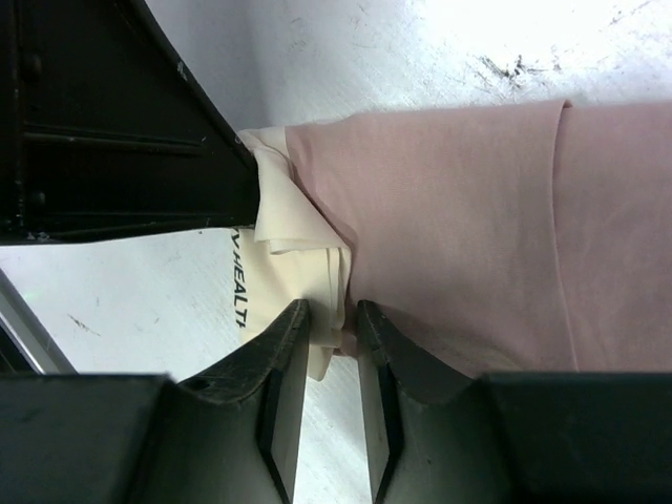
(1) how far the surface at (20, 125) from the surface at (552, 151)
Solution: Approx. 4.8 inches.
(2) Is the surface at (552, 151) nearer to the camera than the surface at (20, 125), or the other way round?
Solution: The surface at (20, 125).
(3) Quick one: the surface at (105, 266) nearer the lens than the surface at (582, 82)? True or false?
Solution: False.
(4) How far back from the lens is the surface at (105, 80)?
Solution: Approx. 3.7 inches.
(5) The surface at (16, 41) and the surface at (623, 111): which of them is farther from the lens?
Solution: The surface at (623, 111).
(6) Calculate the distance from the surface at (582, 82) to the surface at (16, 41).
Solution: Approx. 5.0 inches.
